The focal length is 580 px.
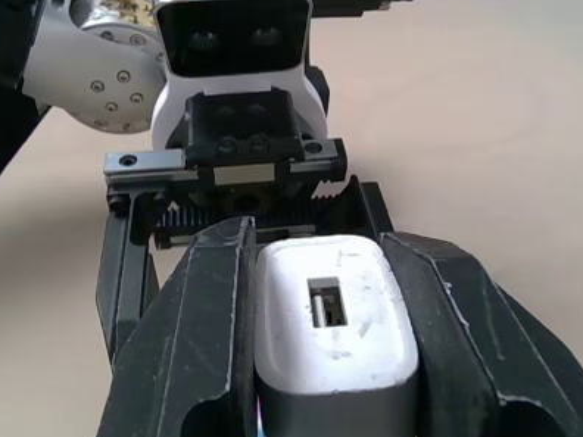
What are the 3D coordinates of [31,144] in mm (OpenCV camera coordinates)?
(-161, -46, 353)

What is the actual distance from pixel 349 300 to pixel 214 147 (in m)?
0.10

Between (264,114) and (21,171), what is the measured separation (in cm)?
19.9

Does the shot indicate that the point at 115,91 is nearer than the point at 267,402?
No

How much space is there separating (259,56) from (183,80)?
2.7cm

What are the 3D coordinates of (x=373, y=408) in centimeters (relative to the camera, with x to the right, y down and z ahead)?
(1.0, 2.4, 7.4)

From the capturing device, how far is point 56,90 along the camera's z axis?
0.793ft

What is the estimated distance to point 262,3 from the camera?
14.9 centimetres

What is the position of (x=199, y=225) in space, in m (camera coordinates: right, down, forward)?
(-0.028, 0.002, 0.179)

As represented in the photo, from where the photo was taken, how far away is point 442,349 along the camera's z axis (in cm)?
7.0

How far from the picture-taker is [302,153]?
6.87 inches

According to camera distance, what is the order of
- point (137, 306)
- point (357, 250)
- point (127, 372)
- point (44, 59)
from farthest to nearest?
point (44, 59) > point (137, 306) > point (357, 250) > point (127, 372)

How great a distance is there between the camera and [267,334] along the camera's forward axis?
0.265 feet

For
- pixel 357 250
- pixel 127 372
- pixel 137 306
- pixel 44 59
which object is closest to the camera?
pixel 127 372

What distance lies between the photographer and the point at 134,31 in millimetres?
234

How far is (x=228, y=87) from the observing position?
7.47 inches

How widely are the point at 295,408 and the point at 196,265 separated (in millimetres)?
23

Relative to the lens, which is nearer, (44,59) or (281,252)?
(281,252)

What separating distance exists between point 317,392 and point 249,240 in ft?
0.10

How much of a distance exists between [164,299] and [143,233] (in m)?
0.10

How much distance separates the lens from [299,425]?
0.08m

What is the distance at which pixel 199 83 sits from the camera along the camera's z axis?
187 millimetres

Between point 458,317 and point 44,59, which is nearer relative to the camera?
point 458,317
